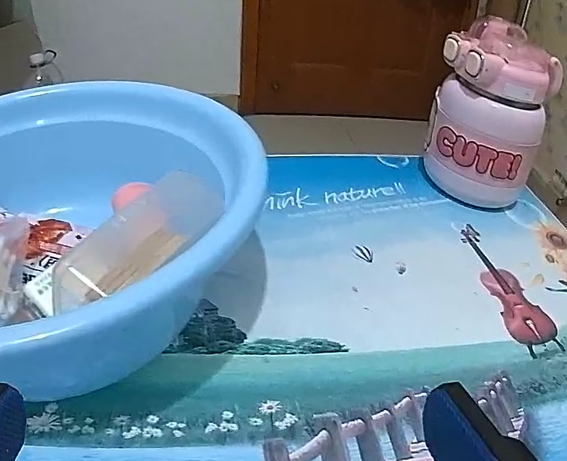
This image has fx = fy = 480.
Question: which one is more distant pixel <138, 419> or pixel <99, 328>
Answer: Pixel <138, 419>

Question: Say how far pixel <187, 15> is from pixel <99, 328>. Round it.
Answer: 1.60 metres

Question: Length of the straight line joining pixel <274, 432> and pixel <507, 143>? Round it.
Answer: 0.30 metres

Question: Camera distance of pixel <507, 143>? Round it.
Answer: 0.37 metres

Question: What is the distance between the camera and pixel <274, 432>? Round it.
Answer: 0.22 metres

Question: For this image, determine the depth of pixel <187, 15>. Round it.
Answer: 1.52 metres

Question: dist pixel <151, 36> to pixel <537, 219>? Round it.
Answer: 1.49 metres

